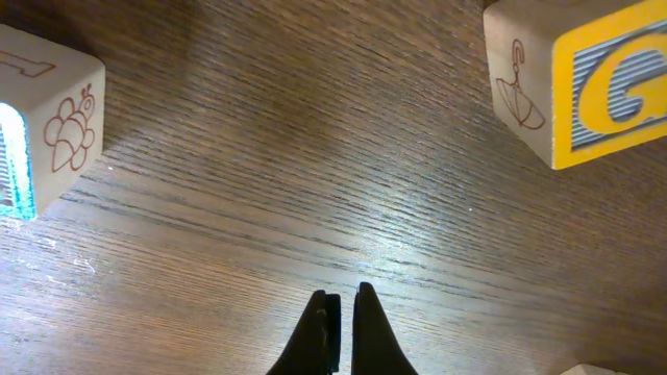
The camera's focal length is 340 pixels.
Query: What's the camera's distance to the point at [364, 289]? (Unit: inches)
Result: about 3.6 in
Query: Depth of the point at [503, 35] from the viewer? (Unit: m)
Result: about 0.075 m
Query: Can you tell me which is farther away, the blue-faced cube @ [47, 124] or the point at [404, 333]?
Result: the point at [404, 333]
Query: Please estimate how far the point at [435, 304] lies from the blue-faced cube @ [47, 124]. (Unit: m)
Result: about 0.150 m
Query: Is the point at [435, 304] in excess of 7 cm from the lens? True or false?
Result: true
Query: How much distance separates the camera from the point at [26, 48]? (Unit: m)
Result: about 0.075 m
